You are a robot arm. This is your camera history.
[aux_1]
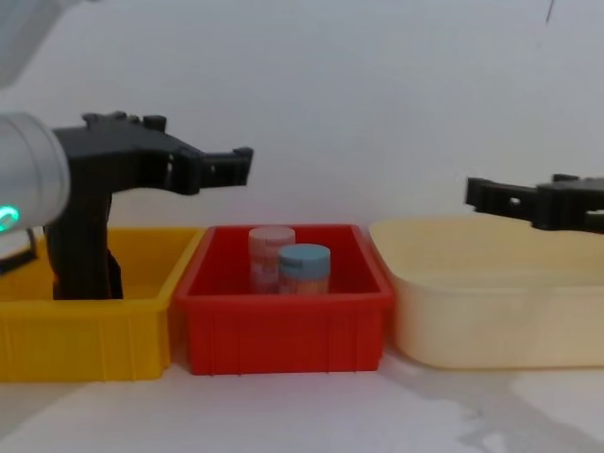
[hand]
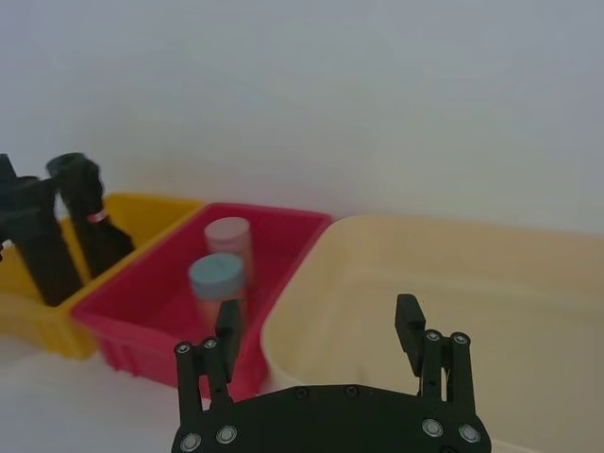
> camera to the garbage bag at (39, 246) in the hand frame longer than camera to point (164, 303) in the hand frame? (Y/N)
N
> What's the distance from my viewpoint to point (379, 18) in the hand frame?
35.2cm
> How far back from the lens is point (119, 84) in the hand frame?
49.8cm
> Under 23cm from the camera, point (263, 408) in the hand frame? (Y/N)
Y
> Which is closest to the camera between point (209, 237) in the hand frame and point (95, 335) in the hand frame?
point (95, 335) in the hand frame
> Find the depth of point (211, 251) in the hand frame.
41.5cm
